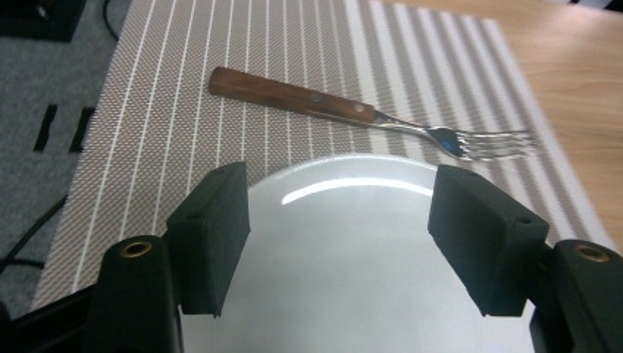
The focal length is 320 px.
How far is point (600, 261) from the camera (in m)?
0.062
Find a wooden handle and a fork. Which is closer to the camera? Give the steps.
Wooden handle: at (241, 86), depth ≈ 18.2 cm
Fork: at (470, 146), depth ≈ 20.9 cm
Compare the depths: 18.2 < 20.9
Closer: wooden handle
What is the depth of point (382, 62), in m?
0.232
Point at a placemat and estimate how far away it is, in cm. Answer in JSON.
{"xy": [420, 62], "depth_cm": 24.2}
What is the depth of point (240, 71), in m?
0.200
